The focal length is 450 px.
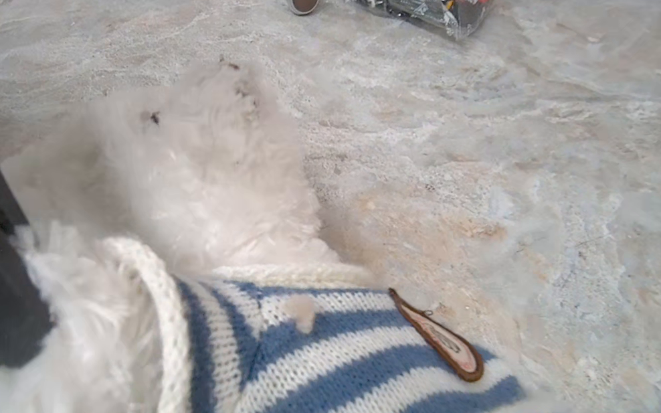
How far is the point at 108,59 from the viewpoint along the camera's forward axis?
381 mm

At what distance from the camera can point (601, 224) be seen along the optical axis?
29.6 cm

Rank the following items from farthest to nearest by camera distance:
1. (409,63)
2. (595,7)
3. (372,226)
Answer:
(595,7) → (409,63) → (372,226)

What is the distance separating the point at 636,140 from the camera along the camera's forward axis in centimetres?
34.6

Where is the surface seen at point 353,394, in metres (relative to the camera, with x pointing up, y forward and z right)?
(-0.045, 0.112, 0.005)

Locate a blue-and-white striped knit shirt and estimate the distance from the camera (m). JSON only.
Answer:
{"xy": [315, 395], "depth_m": 0.107}

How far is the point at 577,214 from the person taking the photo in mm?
300

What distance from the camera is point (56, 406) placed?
0.079 metres

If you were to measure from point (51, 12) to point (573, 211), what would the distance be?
466 mm

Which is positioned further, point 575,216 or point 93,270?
point 575,216

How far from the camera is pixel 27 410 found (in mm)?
79

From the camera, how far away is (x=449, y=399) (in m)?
0.132

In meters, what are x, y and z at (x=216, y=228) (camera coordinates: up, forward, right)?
(-0.008, 0.155, -0.041)

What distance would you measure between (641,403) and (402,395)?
168 millimetres

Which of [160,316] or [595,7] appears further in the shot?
[595,7]

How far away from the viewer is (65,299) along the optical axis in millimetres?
84

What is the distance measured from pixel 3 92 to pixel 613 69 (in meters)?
0.473

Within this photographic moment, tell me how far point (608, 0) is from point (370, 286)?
41.7 centimetres
